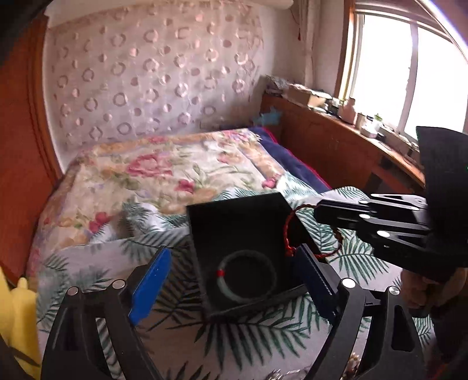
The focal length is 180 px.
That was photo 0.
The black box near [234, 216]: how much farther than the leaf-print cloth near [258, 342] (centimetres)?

8.4

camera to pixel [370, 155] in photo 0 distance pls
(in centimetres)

97.8

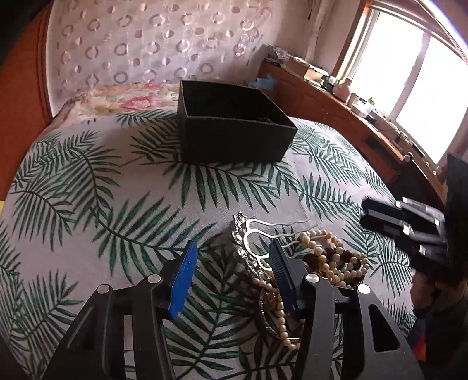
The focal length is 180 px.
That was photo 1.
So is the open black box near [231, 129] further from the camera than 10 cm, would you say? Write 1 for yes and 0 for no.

1

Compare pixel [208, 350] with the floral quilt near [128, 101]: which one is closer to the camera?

pixel [208, 350]

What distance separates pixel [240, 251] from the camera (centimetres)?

13.1

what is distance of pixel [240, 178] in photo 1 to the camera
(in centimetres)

19.4

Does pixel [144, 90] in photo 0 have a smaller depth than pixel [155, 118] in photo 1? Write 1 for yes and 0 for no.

0

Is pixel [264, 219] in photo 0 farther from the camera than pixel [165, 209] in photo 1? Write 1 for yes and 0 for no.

1

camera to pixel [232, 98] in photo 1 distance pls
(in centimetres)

24.9

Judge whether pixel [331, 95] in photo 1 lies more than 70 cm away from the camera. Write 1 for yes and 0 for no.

1

